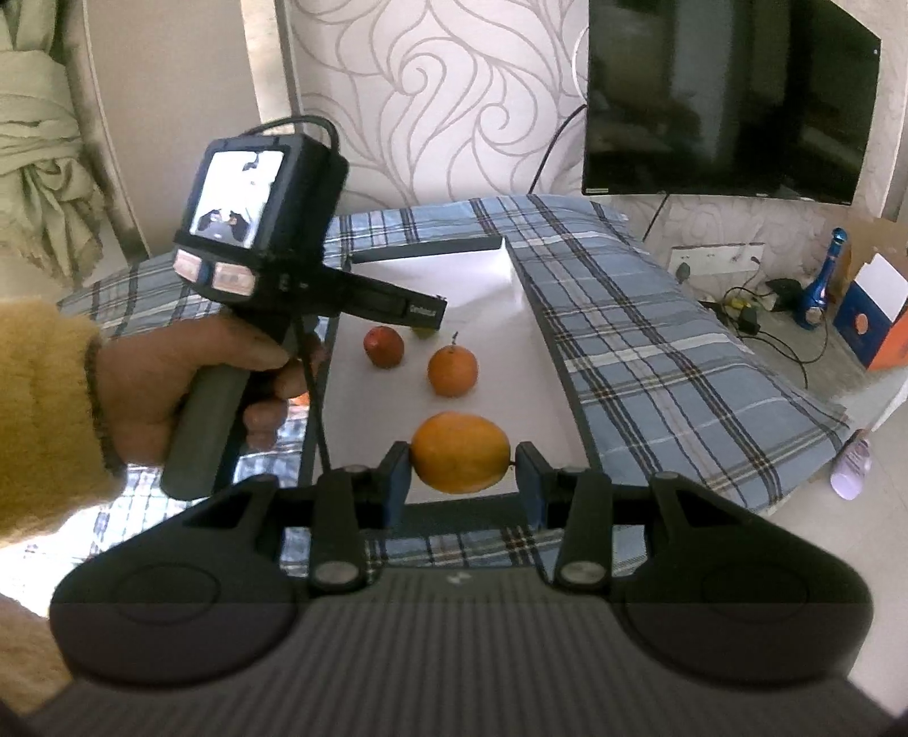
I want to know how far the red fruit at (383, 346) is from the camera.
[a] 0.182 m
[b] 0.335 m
[b] 0.335 m
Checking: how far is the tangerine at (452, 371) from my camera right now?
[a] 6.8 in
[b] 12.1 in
[b] 12.1 in
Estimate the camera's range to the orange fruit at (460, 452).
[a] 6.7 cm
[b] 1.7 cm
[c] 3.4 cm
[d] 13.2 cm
[d] 13.2 cm
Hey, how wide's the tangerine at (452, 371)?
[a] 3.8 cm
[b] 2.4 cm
[a] 3.8 cm
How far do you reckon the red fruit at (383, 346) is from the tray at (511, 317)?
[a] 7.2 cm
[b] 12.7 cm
[b] 12.7 cm
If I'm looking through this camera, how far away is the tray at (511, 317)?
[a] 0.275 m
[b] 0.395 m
[b] 0.395 m
